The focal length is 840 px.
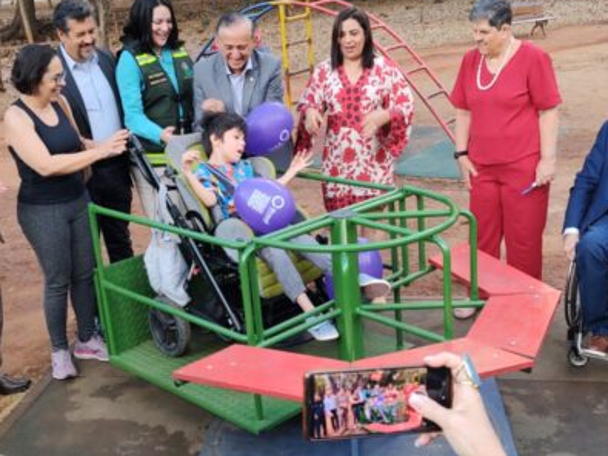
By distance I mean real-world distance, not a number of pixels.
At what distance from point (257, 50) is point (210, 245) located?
4.42 ft

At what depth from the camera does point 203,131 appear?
4.25 m

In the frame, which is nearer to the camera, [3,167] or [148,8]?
[148,8]

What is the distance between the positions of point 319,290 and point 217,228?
0.76m

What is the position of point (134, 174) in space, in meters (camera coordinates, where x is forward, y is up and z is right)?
(4.70, 0.30, -0.95)

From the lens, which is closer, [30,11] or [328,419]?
[328,419]

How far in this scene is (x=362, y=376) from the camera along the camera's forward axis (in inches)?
94.4

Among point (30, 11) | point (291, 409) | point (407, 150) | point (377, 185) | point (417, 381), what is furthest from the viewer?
point (30, 11)

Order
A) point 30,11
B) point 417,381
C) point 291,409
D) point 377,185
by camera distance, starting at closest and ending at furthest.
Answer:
point 417,381 → point 291,409 → point 377,185 → point 30,11

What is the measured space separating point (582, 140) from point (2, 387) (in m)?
7.28

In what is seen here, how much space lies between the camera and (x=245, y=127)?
427cm

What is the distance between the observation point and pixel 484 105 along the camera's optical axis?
4437 millimetres

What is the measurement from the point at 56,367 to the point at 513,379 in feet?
7.74

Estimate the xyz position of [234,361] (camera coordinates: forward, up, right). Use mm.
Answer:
(3415, -541, -282)

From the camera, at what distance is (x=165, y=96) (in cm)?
467

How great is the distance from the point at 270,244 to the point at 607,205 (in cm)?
183

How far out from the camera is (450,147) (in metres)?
9.32

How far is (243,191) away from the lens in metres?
3.97

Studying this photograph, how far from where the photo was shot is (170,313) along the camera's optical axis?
4.07 meters

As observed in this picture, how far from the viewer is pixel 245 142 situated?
434cm

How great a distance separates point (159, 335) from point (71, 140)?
3.50 ft

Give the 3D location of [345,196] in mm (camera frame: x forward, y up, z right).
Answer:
(4787, 180, 236)
